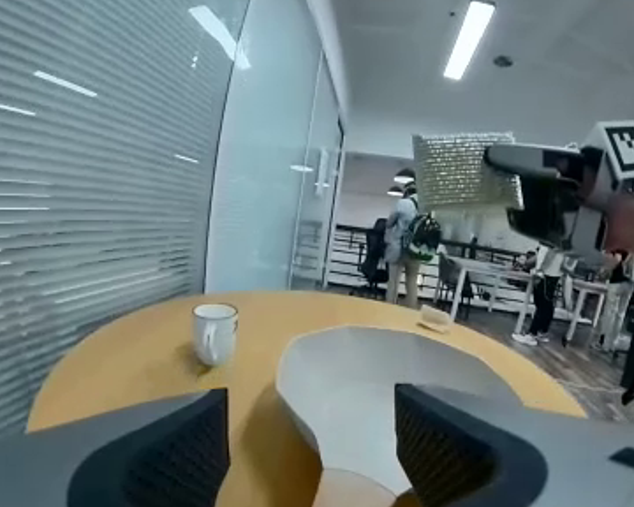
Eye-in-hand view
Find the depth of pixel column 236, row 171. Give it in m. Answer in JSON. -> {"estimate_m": 1.005}
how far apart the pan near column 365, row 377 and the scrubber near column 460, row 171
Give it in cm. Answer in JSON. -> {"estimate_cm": 31.9}
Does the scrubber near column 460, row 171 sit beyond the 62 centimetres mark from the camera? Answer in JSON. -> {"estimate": false}
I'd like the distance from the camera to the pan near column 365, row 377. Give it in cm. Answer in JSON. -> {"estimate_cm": 38.7}
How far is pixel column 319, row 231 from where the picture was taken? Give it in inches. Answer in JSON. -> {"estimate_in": 119.7}
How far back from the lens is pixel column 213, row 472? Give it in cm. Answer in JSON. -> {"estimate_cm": 7.0}
